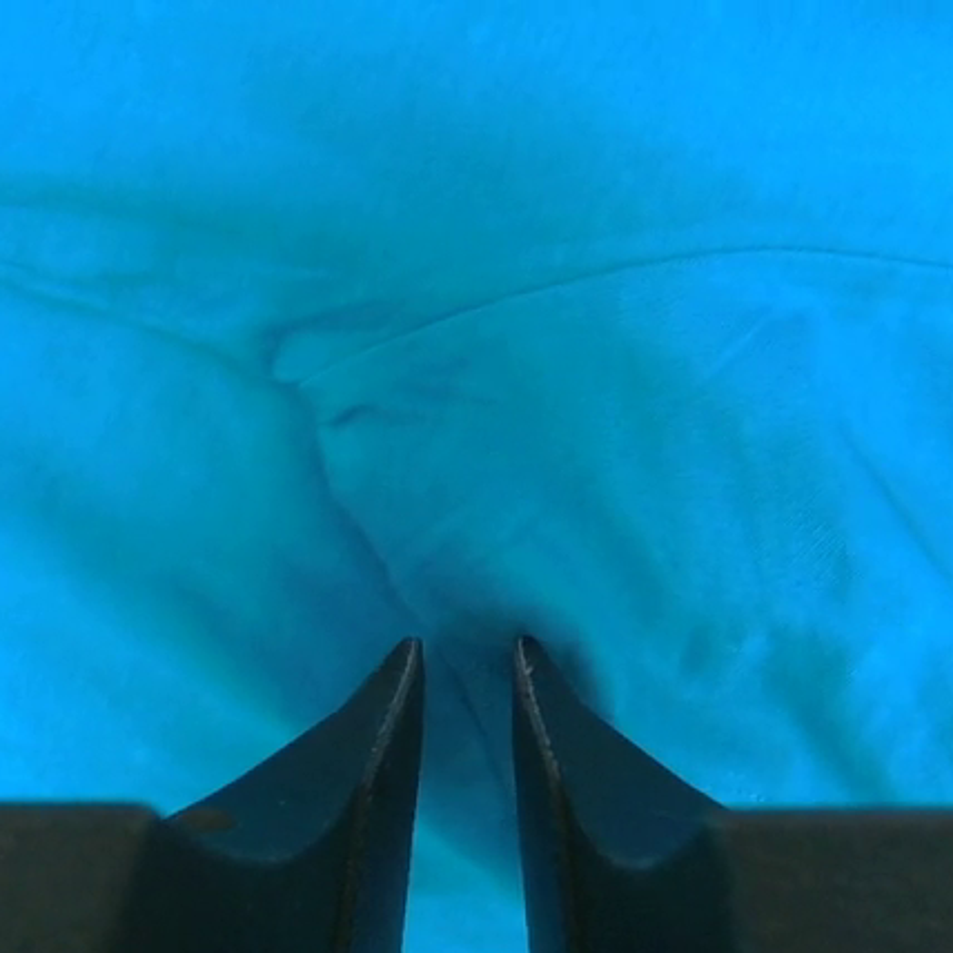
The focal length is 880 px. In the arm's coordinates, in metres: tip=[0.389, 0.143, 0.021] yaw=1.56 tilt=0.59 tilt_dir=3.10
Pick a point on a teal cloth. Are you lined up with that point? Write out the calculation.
Teal cloth: pixel (221, 350)
Spot straight below the gripper: (464, 647)
Offset right in the image ≈ -0.038 m
Offset up in the image ≈ 0.051 m
Image right, in the arm's axes = (cos(yaw), sin(yaw)) = (cos(1.56), sin(1.56)) = (0.011, 1.000)
Image up, in the arm's axes = (-sin(yaw), cos(yaw)) = (-1.000, 0.011)
Move = offset right × image right + offset up × image up = -0.038 × (0.011, 1.000) + 0.051 × (-1.000, 0.011) = (-0.051, -0.037) m
Target = tip + move = (0.389, 0.143) + (-0.051, -0.037) = (0.338, 0.106) m
Distance to move = √((-0.051)² + (-0.037)²) = 0.063 m
Lined up (within 0.02 m)? 0.063 ≥ 0.02, so no
